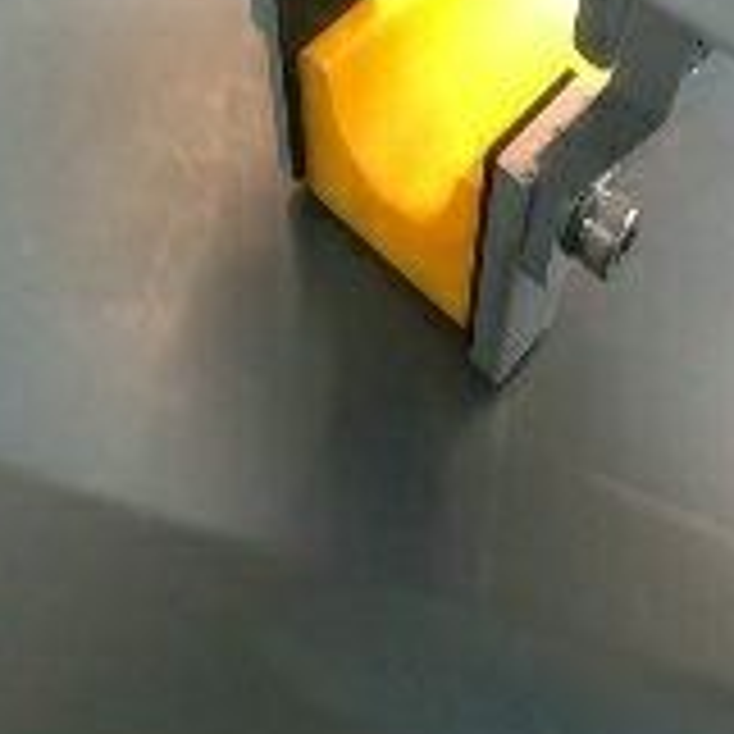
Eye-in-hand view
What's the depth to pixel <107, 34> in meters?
0.191
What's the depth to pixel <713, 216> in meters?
0.157
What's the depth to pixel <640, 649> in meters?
0.115
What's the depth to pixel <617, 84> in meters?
0.098
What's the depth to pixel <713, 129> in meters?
0.169
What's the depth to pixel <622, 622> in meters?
0.117
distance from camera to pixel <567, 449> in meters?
0.132
